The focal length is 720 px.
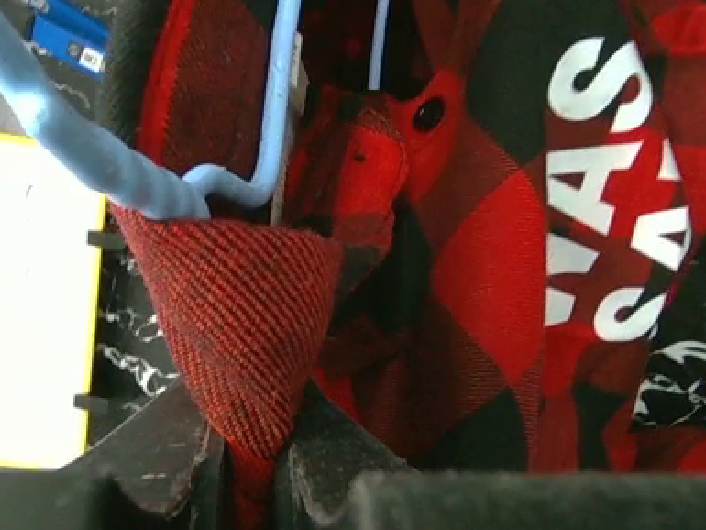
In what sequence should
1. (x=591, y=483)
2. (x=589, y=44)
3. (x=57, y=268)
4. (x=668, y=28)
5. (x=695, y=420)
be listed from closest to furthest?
(x=591, y=483) < (x=589, y=44) < (x=668, y=28) < (x=695, y=420) < (x=57, y=268)

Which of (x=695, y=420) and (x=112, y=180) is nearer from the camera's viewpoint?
(x=112, y=180)

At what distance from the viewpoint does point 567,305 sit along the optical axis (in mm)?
272

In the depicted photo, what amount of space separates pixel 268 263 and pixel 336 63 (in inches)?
5.65

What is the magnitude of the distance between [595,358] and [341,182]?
0.490 ft

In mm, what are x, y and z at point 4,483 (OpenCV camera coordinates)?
(-16, 10, 32)

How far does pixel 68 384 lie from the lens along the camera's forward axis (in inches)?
23.50

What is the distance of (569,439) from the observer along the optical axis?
0.991 feet

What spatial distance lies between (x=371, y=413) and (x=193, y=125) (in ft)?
0.363

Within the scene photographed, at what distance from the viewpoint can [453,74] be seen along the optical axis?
20.8cm

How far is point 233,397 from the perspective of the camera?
0.089 m

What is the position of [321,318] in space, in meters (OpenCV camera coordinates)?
(-0.004, 0.007, 0.094)

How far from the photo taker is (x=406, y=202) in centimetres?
20.4

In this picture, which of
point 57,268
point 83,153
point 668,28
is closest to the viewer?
point 83,153

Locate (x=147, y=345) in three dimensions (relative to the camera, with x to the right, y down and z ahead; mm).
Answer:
(-174, 68, 594)

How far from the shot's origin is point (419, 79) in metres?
0.225

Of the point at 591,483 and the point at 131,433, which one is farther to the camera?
the point at 131,433

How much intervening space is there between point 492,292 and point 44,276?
1.597 ft

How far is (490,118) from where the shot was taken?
0.641 ft

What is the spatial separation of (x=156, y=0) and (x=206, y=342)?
48 mm

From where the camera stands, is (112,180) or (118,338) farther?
(118,338)

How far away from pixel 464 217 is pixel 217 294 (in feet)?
0.375

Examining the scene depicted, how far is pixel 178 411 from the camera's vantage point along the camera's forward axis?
0.316 ft
